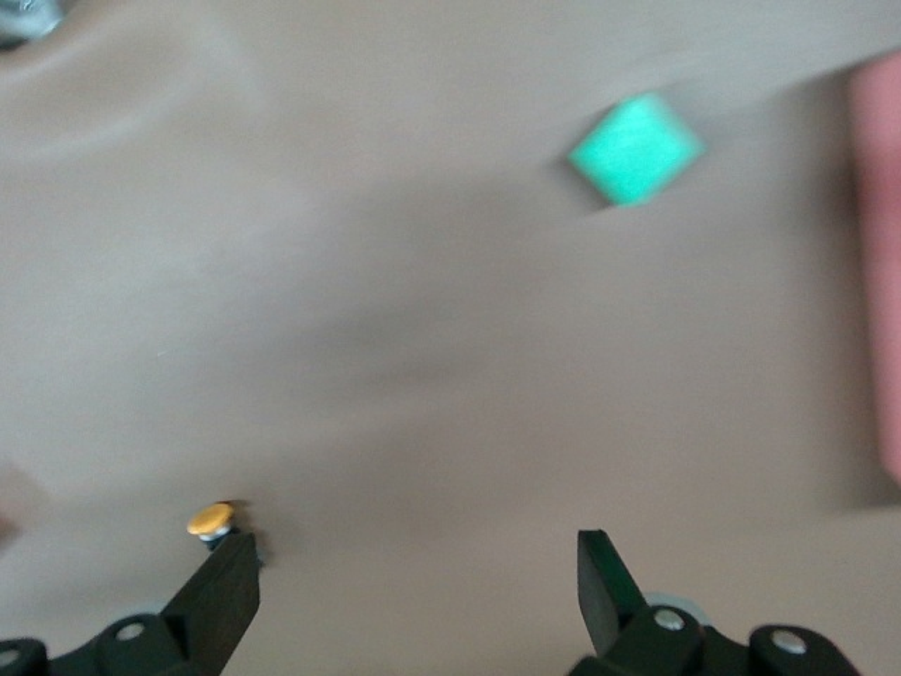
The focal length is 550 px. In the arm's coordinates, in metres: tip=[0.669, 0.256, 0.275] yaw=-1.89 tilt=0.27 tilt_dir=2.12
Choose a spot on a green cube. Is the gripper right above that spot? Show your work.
Green cube: at (639, 147)
Where the gripper would land: (497, 306)
Gap right in the picture ≈ 0.088 m
Gap up in the picture ≈ 0.116 m
Picture right, in the arm's axes = (cos(yaw), sin(yaw)) = (cos(-1.89), sin(-1.89)) = (-0.314, -0.949)
Picture up, in the arm's axes = (-sin(yaw), cos(yaw)) = (0.949, -0.314)
Move = gap right × picture right + gap up × picture up = 0.088 × (-0.314, -0.949) + 0.116 × (0.949, -0.314) = (0.082, -0.120) m
New position = tip + move = (0.669, 0.256) + (0.082, -0.120) = (0.751, 0.136) m
Distance to move = √(0.082² + (-0.120)²) = 0.145 m
Lined up (within 0.02 m)? 0.145 ≥ 0.02, so no
